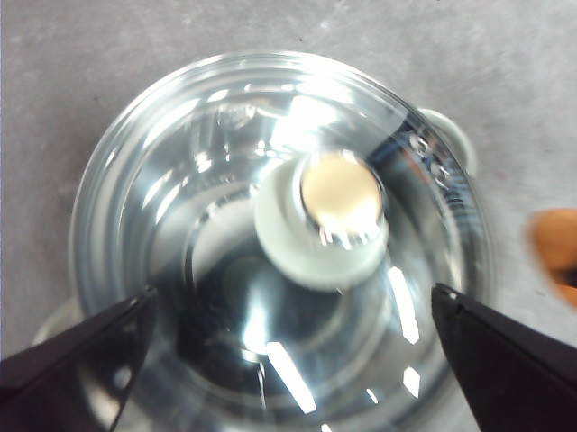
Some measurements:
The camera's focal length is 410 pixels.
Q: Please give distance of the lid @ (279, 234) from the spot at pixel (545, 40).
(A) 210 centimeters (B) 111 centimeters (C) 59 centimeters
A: C
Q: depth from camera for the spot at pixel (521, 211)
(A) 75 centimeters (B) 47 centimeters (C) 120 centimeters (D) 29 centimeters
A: B
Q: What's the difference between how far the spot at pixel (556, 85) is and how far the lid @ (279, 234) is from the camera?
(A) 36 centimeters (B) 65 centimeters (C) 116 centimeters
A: A
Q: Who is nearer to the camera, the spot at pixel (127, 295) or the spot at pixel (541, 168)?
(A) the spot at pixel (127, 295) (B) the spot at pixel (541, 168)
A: A
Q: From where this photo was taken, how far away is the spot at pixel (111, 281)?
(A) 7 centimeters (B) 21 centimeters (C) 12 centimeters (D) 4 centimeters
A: B
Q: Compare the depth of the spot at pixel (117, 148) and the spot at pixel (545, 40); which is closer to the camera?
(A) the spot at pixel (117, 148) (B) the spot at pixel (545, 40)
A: A
